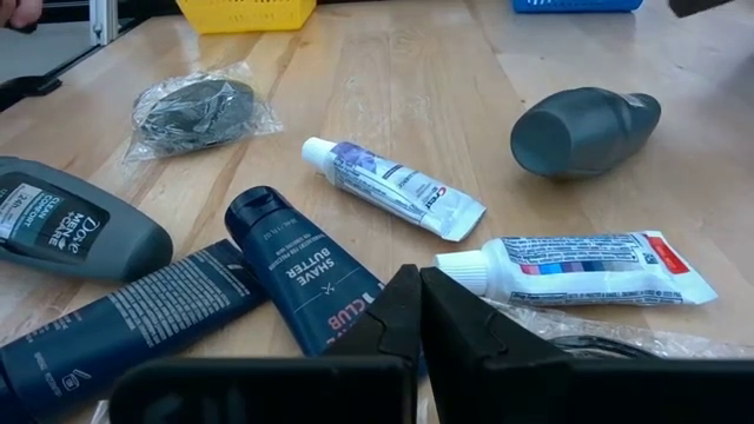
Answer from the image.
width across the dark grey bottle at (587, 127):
4.4 centimeters.
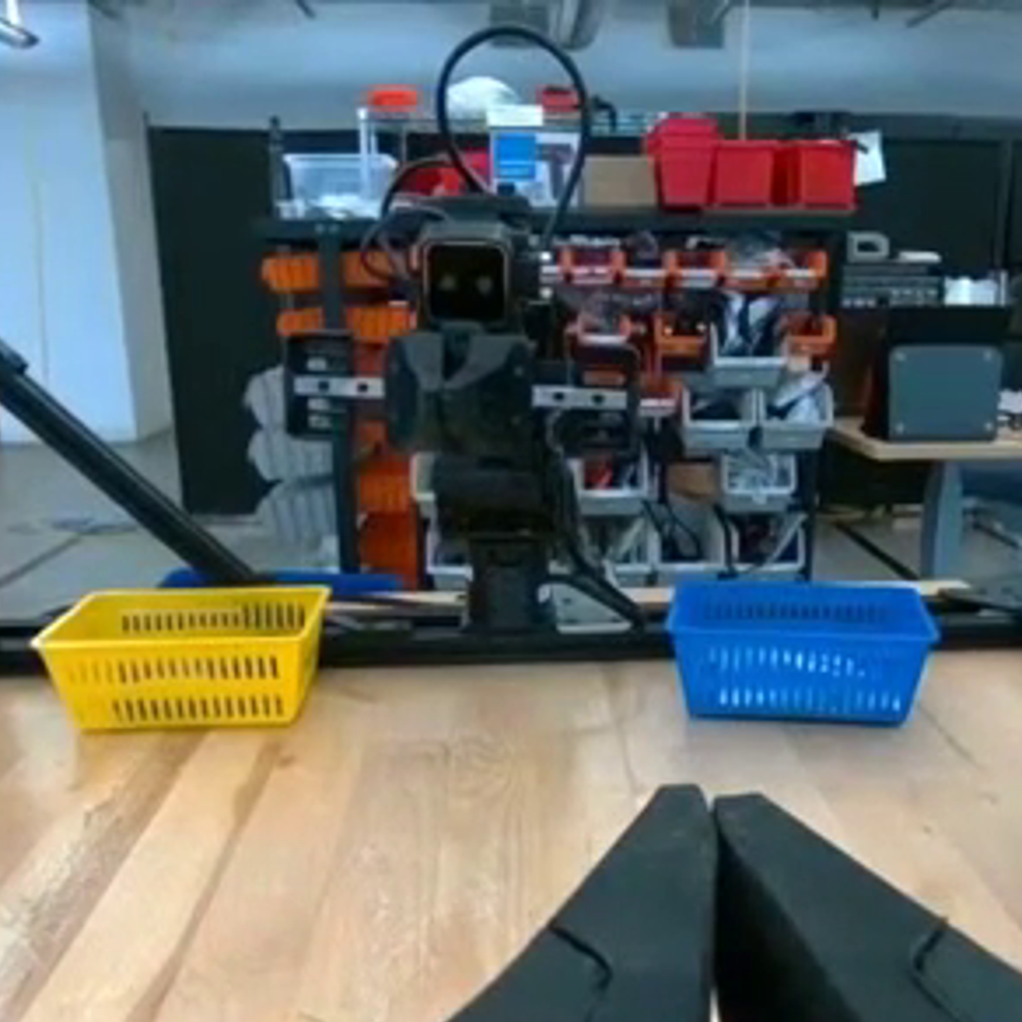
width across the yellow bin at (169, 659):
14.9 centimeters.
